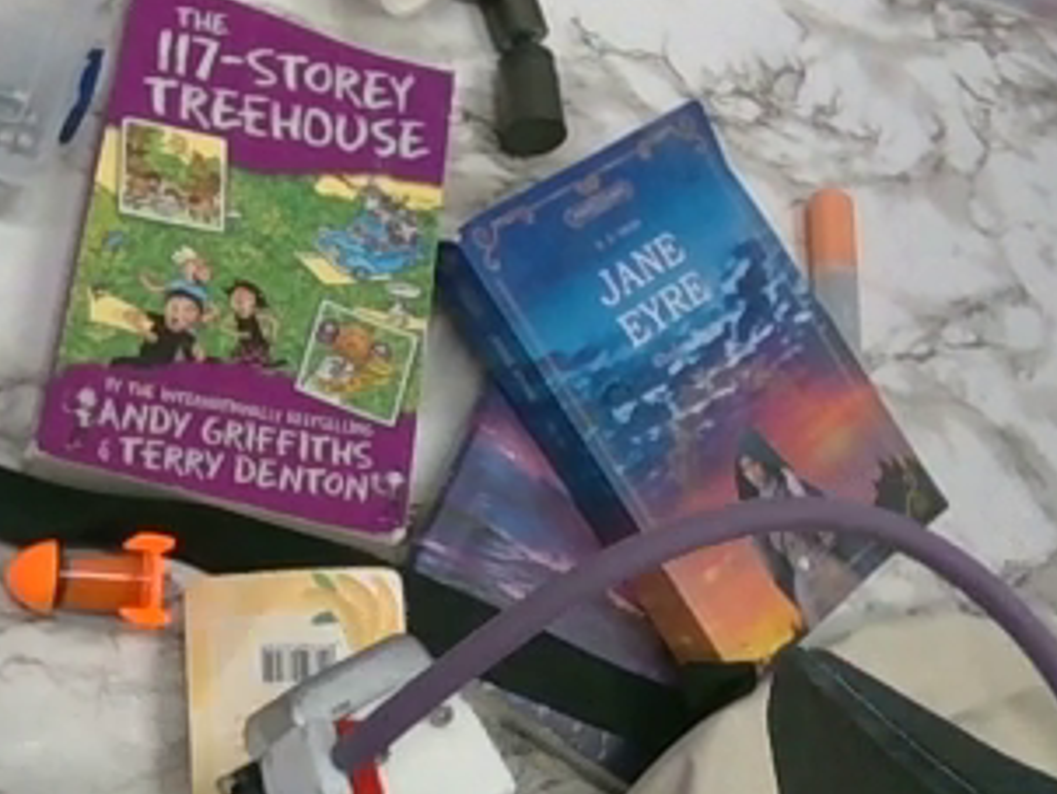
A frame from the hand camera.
Q1. What's the minimum gripper opening that fits around the purple book at pixel column 250, row 246?
A1. 13.2 centimeters

Q2. how far the blue book at pixel column 680, row 369 from the purple book at pixel column 250, row 246
A2. Just about 18.0 centimeters.

Q3. What's the depth of the blue book at pixel column 680, row 369 in this frame?
A3. The depth is 55.2 centimeters.

